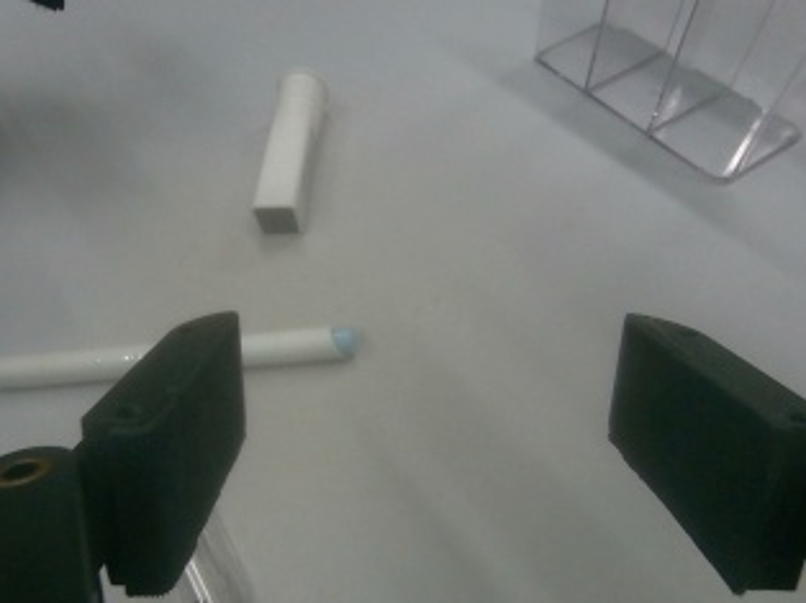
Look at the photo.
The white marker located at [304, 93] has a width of 20 mm.
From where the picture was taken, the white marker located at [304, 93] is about 273 mm away.
